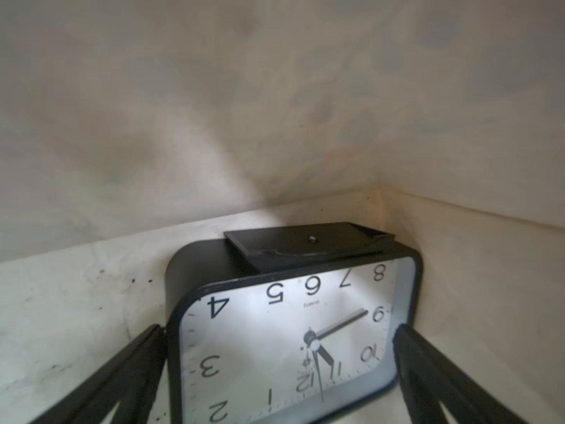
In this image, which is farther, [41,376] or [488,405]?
[41,376]

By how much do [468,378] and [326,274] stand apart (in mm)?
59

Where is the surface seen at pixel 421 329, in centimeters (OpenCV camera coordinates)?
(8.1, 6.3, 13.9)

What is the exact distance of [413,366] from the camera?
8.4 centimetres

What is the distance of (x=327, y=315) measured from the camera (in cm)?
12.1

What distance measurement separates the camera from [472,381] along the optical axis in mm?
66

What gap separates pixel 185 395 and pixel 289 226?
0.089 metres

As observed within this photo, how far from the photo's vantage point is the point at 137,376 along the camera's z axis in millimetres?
79

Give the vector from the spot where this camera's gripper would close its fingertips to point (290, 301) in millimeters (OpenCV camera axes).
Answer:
(3, -10, 14)

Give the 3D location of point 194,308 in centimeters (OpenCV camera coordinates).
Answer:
(-3.5, 3.6, 9.5)

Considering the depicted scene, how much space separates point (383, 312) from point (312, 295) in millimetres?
49

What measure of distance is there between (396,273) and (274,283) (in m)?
0.071

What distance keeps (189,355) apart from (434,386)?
88 millimetres

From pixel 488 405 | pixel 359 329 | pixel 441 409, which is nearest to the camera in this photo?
pixel 488 405

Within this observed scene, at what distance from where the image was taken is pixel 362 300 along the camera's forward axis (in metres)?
0.126

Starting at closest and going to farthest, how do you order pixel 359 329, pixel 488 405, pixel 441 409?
1. pixel 488 405
2. pixel 441 409
3. pixel 359 329

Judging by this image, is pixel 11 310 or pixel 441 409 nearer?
pixel 441 409

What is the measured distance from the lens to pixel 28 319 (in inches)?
4.38

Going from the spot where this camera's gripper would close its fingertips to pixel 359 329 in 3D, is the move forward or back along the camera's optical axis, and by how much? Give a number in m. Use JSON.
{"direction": "forward", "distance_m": 0.034}

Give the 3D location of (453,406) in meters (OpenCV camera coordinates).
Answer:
(0.046, 0.049, 0.065)

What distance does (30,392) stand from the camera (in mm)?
113

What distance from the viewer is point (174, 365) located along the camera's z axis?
97mm

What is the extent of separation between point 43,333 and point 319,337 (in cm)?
13.2

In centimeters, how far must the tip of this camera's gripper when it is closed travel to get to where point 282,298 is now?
1.7

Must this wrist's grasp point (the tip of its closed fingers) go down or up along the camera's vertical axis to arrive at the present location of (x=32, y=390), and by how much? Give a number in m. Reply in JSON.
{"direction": "down", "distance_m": 0.030}

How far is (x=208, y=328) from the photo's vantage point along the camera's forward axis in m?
0.099
